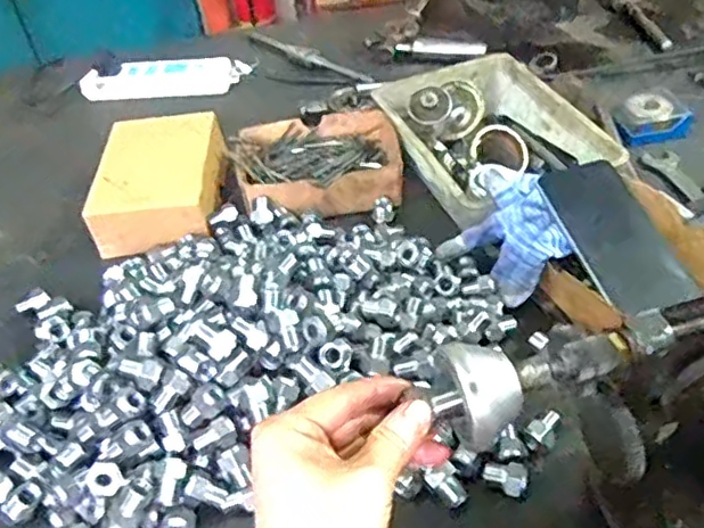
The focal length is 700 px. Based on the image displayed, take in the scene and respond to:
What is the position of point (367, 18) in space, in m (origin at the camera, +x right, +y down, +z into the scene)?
(0.043, -0.682, 1.950)

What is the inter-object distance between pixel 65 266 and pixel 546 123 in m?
0.531

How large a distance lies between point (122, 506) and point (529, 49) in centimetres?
86.4

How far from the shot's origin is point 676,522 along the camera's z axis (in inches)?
17.94

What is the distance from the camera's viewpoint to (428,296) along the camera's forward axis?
60.6cm

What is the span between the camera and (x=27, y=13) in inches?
81.40

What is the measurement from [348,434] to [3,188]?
674mm

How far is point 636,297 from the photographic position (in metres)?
0.600

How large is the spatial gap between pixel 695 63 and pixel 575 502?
2.263 feet

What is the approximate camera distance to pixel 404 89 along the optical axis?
31.99 inches

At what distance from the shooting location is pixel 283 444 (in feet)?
1.033

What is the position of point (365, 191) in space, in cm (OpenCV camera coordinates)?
(1.3, -7.4, 71.8)

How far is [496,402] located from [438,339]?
0.224 m

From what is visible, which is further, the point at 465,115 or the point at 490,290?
the point at 465,115

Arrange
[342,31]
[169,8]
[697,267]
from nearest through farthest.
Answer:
[697,267] → [342,31] → [169,8]

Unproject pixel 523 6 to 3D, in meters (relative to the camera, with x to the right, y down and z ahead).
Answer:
(0.249, -0.375, 1.019)

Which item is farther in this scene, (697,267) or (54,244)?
(54,244)

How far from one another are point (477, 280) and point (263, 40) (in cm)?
60.7

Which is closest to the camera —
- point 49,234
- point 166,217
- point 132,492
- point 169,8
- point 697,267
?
point 132,492

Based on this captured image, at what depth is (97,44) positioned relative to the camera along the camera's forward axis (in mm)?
2178

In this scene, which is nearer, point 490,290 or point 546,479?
point 546,479

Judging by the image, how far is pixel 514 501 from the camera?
18.64 inches

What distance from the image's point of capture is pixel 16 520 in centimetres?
48.4
